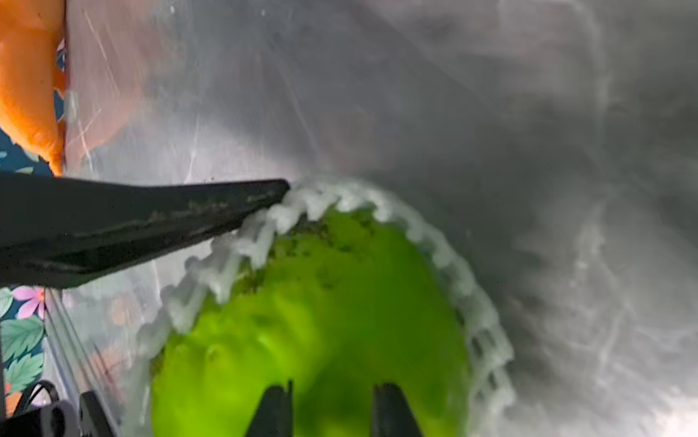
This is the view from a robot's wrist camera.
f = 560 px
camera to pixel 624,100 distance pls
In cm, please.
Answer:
12.3
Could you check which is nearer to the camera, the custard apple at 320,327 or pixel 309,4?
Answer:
custard apple at 320,327
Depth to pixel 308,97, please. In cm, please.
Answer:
21.3
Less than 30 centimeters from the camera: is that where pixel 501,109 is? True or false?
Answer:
True.
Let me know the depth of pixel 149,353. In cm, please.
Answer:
13.6
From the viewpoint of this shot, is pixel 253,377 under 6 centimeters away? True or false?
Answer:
False.
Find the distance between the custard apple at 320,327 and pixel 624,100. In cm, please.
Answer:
8.0
